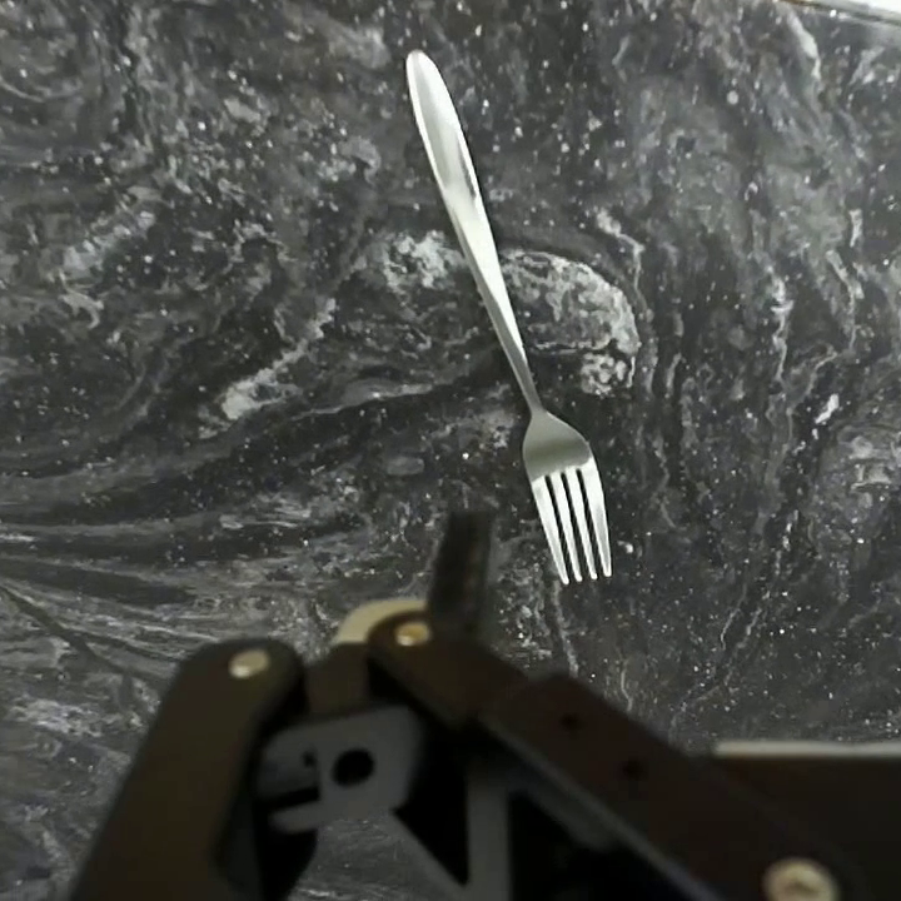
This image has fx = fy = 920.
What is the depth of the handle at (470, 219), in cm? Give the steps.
Physical size ≈ 12.5 cm
Edge pixels: (414, 51), (534, 410)
Size in pixels = √((534 - 414)² + (410 - 51)²) = 379 px
Distance from the camera = focal length × physical size / size in pixels = 920 × 12.5 / 379 = 30.3 cm
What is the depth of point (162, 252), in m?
0.314
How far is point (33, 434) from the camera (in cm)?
35.7
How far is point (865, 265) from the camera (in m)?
0.309
